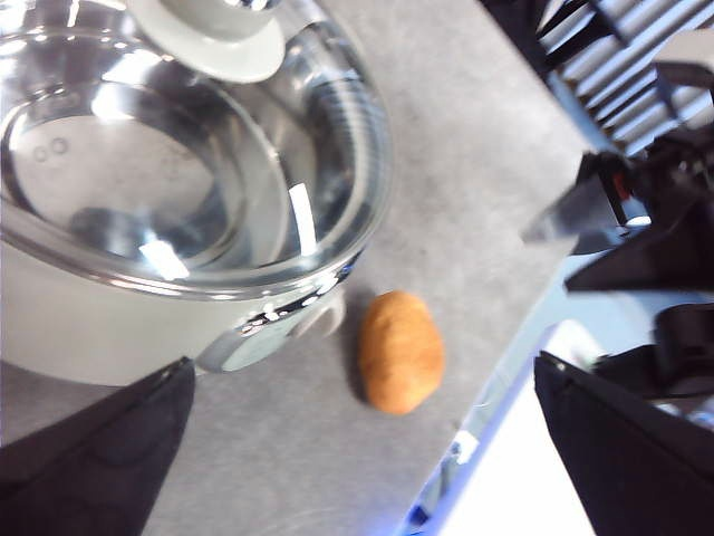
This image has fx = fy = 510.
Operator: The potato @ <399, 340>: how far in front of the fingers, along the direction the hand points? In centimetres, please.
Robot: 21.7
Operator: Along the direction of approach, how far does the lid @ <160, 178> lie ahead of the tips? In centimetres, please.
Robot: 22.0
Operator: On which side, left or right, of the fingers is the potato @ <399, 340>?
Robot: right
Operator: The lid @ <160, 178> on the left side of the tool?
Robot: Yes
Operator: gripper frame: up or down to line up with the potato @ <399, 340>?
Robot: down
